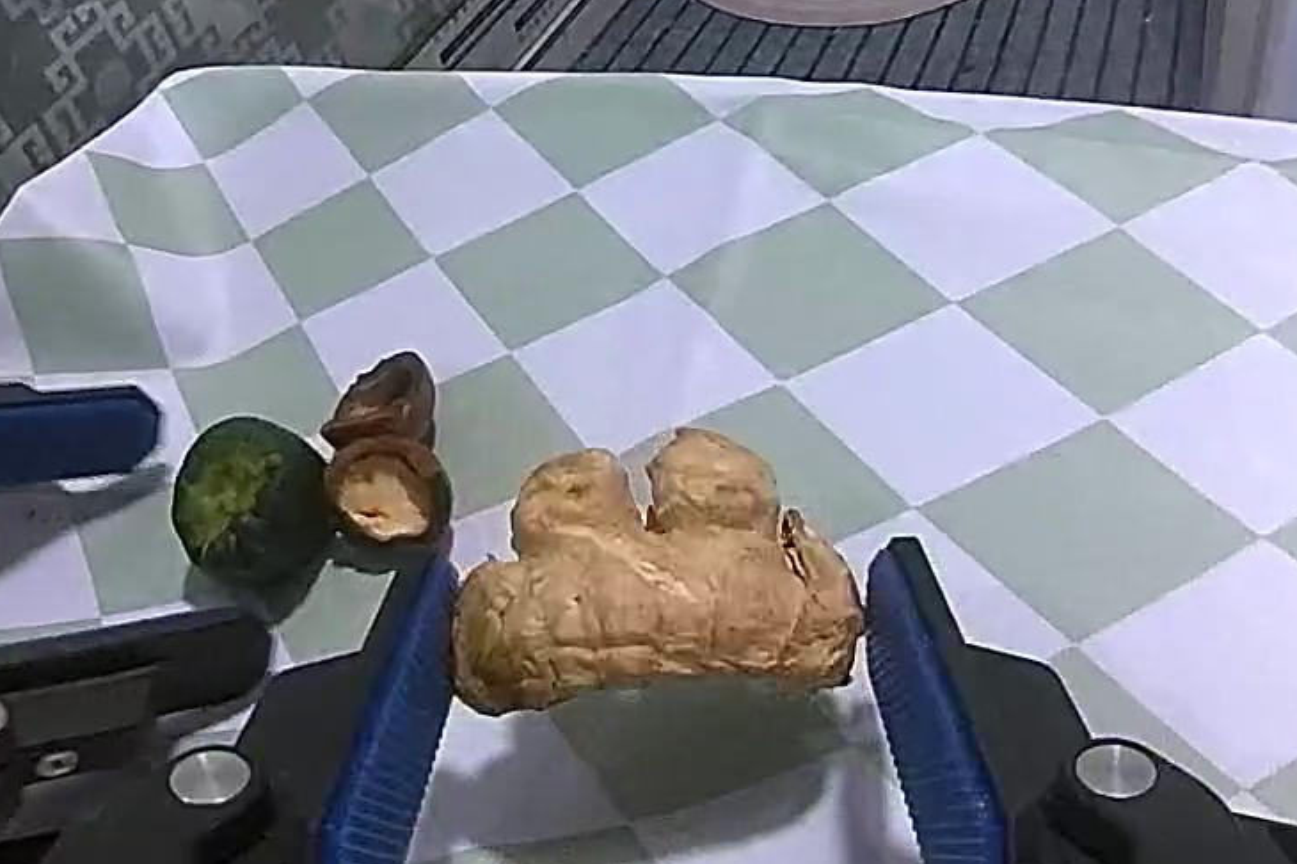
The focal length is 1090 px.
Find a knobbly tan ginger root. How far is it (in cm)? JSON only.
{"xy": [608, 594], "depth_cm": 11.1}
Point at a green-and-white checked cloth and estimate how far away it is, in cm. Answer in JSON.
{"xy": [1230, 418], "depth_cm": 14.1}
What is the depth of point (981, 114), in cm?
19.3
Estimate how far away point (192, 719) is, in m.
0.142
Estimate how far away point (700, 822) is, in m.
0.121
